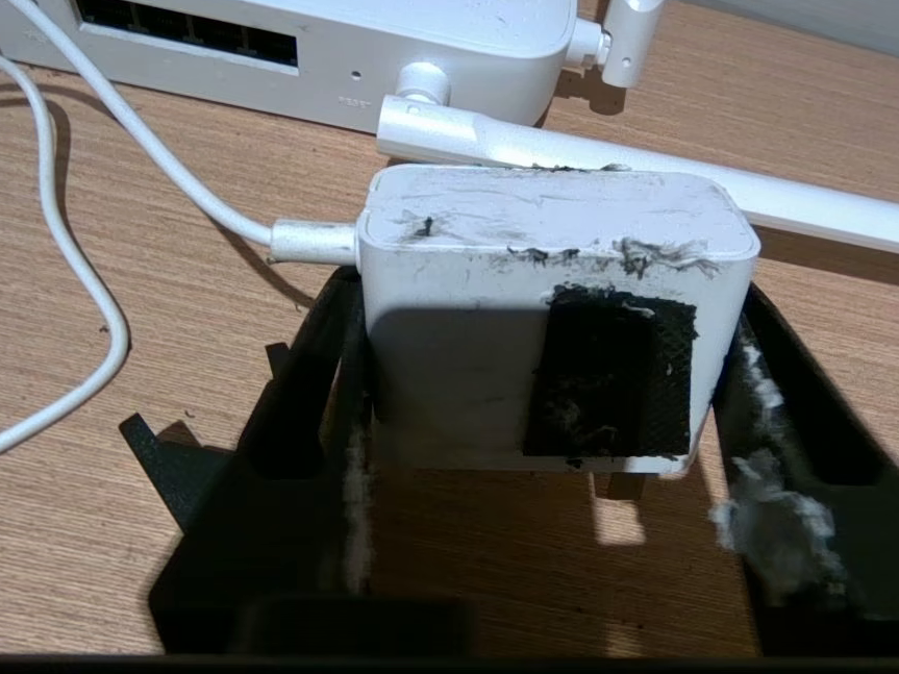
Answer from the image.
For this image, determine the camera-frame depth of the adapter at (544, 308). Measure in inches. Approximately 3.9in.
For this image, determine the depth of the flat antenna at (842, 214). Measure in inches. Approximately 6.2in.
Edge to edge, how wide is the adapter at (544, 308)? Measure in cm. That'd be about 5.6cm.
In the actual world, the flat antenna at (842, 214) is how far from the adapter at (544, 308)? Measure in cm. Roughly 9.9cm in a straight line.
